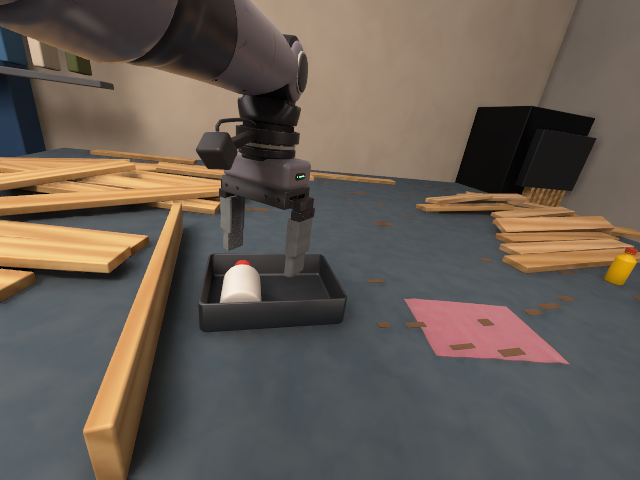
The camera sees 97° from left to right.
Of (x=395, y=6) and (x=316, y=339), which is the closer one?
(x=316, y=339)

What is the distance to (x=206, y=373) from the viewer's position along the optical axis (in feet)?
1.13

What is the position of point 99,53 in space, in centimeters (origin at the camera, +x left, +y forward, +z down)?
(8.3, 10.7, -7.0)

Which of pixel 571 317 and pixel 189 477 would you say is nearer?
pixel 189 477

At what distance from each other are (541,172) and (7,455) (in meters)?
2.54

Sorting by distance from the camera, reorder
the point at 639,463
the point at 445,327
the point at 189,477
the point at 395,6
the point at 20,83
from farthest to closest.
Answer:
the point at 395,6, the point at 20,83, the point at 445,327, the point at 639,463, the point at 189,477

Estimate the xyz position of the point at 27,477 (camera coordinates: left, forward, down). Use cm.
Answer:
(23.9, 23.2, 19.4)

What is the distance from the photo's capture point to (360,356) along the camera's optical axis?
40.2 cm

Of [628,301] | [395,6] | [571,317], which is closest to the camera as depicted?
[571,317]

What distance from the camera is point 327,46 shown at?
181.4 centimetres

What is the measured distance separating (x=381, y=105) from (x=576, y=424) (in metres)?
2.08

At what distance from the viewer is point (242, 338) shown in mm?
406

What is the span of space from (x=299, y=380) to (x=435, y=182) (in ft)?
6.74

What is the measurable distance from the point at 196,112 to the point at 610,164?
272.0 cm

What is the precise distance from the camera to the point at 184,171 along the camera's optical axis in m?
1.22

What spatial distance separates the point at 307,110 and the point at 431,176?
3.807 feet

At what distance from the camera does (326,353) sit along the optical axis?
15.73 inches

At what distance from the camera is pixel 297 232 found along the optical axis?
316mm

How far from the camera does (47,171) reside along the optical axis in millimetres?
837

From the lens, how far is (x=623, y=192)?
5.964 feet

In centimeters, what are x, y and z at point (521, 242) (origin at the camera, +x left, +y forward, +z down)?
(-67.5, 95.1, 0.8)

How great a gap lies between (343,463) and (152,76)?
2071mm

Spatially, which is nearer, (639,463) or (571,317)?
(639,463)
